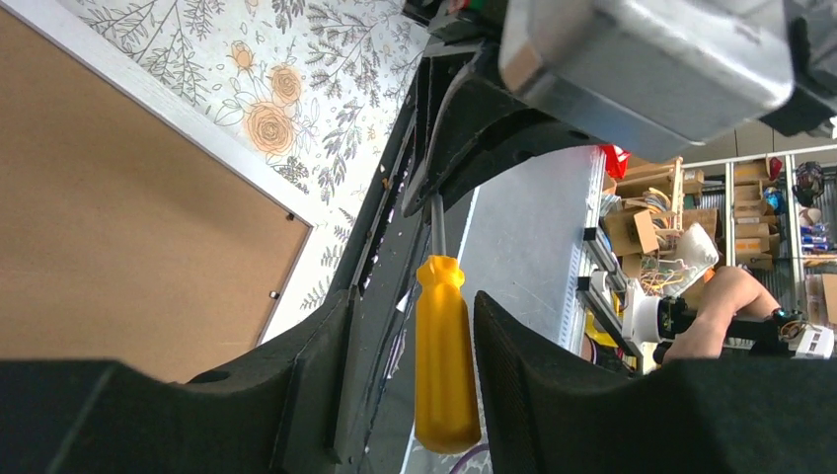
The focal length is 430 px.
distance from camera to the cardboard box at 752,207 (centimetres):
358
